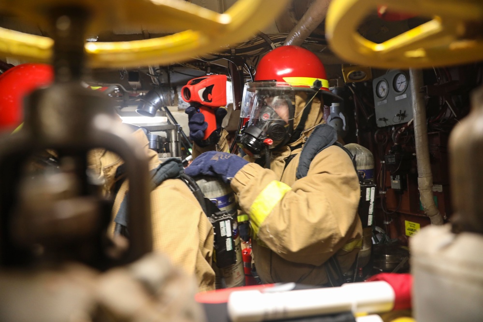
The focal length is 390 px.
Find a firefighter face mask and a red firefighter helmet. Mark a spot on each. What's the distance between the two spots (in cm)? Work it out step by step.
Firefighter face mask: at (269, 116), depth ≈ 157.8 cm
Red firefighter helmet: at (294, 69), depth ≈ 163.4 cm
Gap across the image ≈ 23.1 cm
Depth gap = 163.4 − 157.8 = 5.6 cm
Distance = √(gap across the image² + depth gap²) = √(23.1² + 5.6²) = 23.8 cm
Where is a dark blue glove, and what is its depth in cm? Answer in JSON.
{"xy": [216, 165], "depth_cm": 136.3}
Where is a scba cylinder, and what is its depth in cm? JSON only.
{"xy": [230, 207], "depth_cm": 141.6}
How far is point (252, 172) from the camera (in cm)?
132.7
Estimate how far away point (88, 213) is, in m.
0.516
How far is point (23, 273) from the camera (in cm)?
50.8
